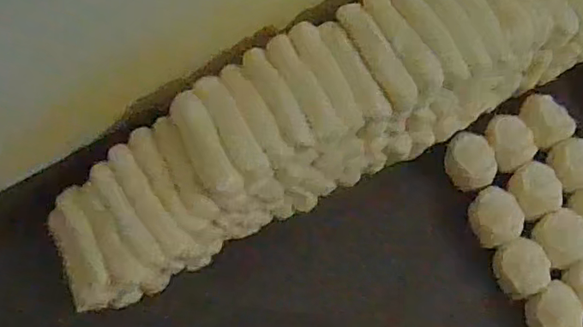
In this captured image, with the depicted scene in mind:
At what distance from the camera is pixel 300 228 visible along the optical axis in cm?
90.4

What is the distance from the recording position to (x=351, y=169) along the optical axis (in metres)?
0.580

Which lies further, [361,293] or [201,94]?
[361,293]

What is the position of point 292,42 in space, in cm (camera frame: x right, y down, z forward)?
(0.1, -11.8, 52.2)

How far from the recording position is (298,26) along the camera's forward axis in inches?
20.99

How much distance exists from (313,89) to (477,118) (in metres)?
0.211

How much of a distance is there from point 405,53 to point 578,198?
26.5 cm

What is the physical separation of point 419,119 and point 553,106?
0.175 metres

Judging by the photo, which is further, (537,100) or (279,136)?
(537,100)

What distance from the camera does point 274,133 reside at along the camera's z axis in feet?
1.598

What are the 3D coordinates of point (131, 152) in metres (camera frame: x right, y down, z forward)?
(-0.159, -0.011, 0.536)

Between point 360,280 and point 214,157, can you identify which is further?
point 360,280

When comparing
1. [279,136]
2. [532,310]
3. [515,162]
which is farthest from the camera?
[515,162]

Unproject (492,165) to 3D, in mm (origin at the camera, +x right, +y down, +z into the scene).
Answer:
(225, 2, 596)

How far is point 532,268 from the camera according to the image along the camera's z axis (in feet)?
1.789

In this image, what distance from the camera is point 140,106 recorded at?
0.547m

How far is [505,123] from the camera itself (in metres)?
0.600

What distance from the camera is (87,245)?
1.777 feet

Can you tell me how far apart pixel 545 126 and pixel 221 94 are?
0.368 meters

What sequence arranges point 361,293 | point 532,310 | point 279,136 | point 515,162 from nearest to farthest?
point 279,136 < point 532,310 < point 515,162 < point 361,293

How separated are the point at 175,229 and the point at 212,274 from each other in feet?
1.200

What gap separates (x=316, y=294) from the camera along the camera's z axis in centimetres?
89.6

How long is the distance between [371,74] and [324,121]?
0.209 ft
